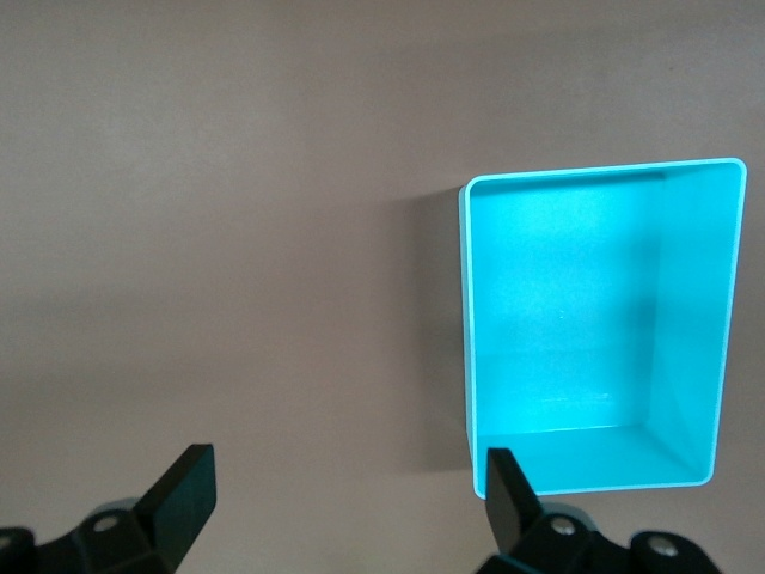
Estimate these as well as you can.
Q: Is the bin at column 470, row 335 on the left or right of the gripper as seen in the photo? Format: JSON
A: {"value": "right"}
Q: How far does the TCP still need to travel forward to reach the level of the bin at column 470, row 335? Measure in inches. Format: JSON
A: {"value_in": 10.8}
